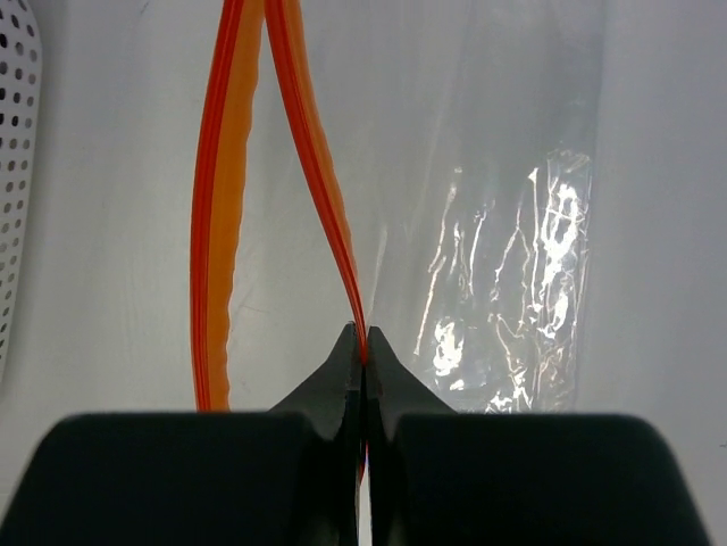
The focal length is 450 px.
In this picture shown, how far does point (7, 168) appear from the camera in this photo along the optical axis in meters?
0.22

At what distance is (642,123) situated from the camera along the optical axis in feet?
0.79

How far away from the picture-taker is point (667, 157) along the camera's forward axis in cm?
24.5

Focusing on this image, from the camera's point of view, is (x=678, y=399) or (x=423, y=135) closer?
(x=423, y=135)

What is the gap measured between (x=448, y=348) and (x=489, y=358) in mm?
27

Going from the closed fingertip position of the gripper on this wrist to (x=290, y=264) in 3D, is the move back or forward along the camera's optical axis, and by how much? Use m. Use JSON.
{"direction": "forward", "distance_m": 0.117}

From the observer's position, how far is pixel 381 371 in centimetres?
10.2

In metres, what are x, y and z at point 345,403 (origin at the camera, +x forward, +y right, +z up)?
(0.085, -0.004, -0.024)

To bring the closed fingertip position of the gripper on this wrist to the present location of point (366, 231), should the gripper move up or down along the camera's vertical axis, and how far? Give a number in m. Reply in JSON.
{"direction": "up", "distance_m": 0.046}

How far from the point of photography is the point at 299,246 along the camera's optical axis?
0.864 ft

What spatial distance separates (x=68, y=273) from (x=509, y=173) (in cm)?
27.0

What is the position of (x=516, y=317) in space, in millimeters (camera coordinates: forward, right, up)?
(273, 91, -25)

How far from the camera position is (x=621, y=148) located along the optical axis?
24.4cm

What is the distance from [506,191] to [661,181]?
0.09 metres

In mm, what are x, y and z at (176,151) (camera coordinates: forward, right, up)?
(249, -108, 71)

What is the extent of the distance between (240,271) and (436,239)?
11.9 centimetres

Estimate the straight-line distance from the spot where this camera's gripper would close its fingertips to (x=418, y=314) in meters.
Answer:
0.13

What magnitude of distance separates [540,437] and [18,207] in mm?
292

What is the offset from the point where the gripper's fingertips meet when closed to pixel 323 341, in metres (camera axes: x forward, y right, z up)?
(0.131, -0.026, -0.021)

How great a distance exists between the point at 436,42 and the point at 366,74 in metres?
0.04

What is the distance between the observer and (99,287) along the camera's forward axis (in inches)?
10.73

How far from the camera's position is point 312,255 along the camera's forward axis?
0.869 feet

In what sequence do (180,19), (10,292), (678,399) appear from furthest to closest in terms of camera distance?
1. (678,399)
2. (10,292)
3. (180,19)

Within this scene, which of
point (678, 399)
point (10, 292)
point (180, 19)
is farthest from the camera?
point (678, 399)

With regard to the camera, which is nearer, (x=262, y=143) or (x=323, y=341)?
(x=262, y=143)

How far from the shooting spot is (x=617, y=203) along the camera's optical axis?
253 millimetres

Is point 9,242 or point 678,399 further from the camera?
point 678,399
